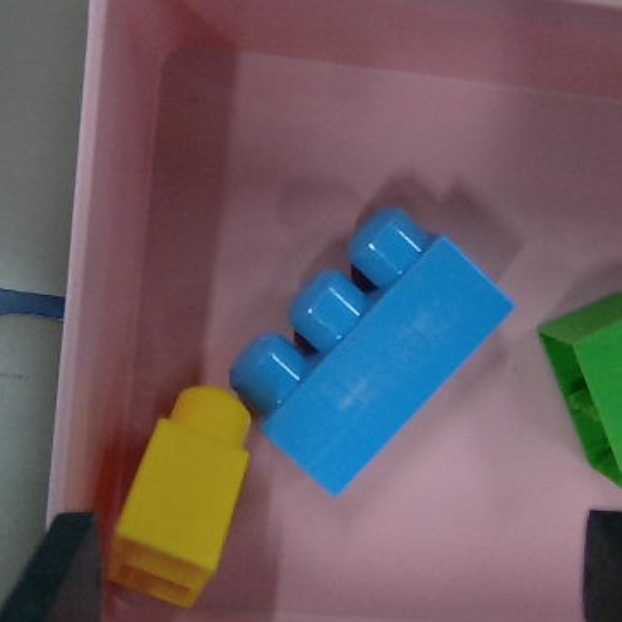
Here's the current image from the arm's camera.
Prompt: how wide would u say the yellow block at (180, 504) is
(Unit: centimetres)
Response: 3.5

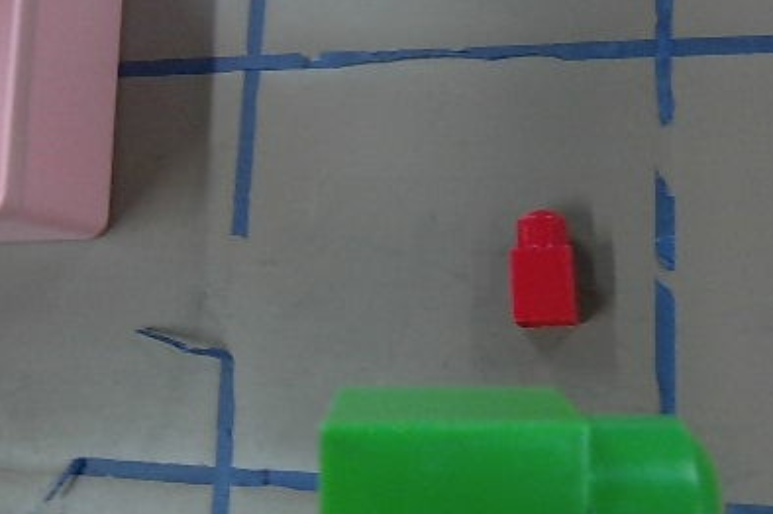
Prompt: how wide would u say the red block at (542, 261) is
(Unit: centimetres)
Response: 3.1

